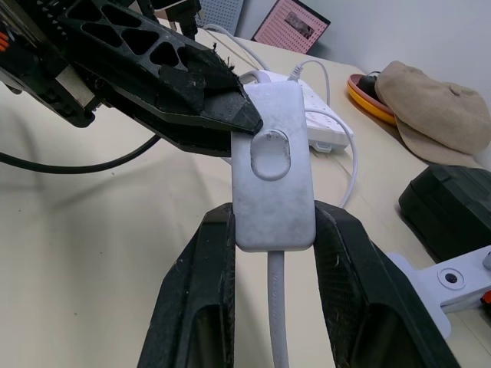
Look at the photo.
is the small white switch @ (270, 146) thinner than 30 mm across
yes

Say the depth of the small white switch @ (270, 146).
93 mm

